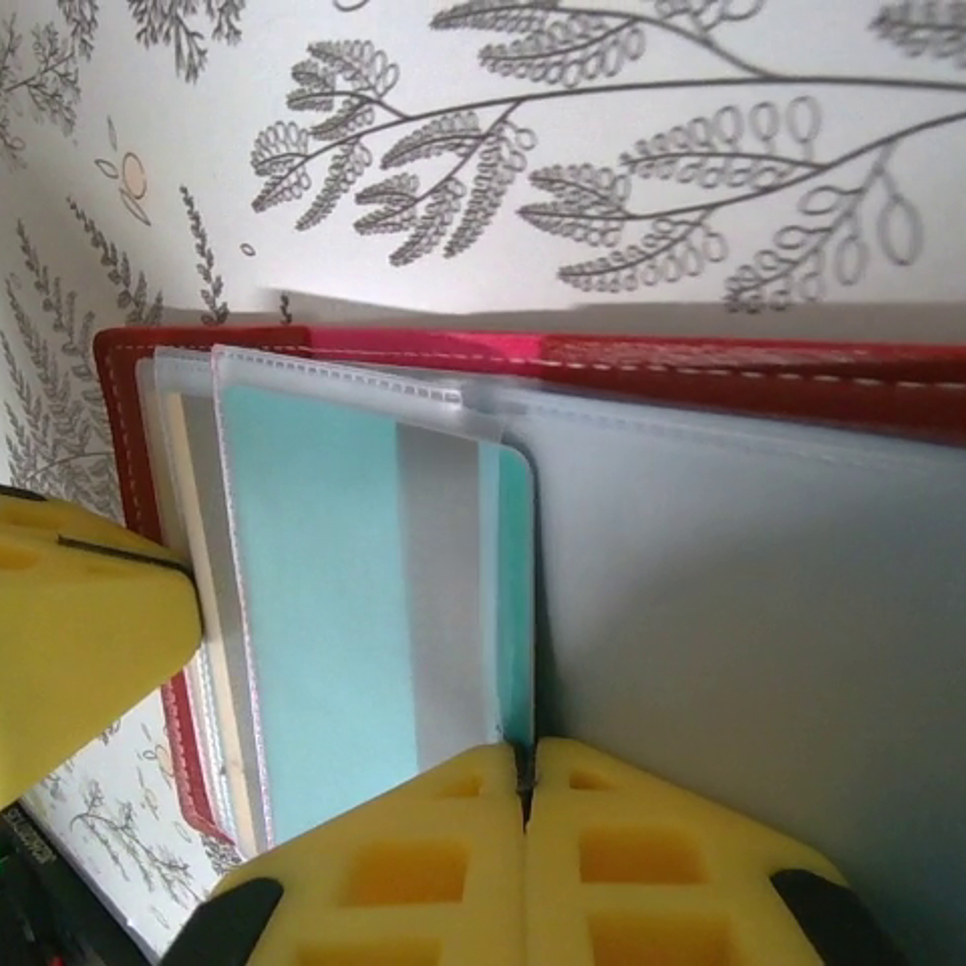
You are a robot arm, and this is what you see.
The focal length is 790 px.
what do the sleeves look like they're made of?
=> They look like clear, flexible plastic.
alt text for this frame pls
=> Gripper at an open card holder
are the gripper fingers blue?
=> No, they're yellow
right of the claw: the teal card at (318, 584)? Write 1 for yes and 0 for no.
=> 0
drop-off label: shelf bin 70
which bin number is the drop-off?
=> Bin 70
